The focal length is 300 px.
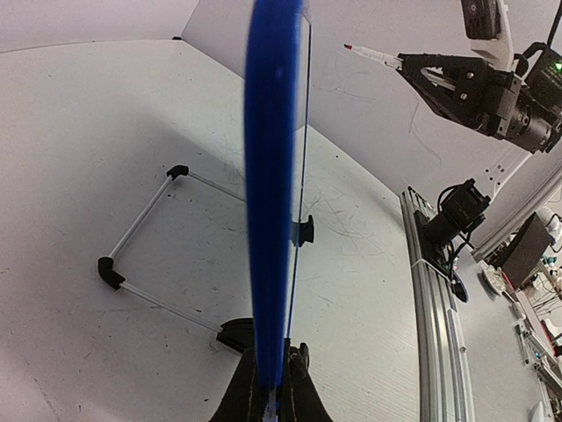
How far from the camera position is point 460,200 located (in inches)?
19.93

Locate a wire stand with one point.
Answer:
[140,220]

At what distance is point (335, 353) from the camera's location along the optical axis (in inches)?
10.22

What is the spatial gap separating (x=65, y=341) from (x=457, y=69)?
1.217 feet

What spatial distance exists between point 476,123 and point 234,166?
0.964 feet

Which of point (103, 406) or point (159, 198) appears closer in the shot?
point (103, 406)

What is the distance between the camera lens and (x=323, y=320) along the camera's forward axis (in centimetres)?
28.4

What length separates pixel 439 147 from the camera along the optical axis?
66.8 cm

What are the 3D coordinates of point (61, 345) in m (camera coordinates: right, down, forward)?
(-0.133, 0.088, 0.141)

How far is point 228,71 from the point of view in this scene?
69.3cm

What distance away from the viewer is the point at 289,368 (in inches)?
2.98

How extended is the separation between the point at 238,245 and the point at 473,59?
293 mm

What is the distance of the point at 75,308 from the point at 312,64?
70.7 centimetres

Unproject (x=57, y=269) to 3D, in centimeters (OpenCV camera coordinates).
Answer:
(-15.6, 4.6, 17.3)

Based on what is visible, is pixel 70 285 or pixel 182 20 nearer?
pixel 70 285

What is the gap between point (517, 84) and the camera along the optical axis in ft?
0.622

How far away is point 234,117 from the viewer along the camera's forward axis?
1.671 ft
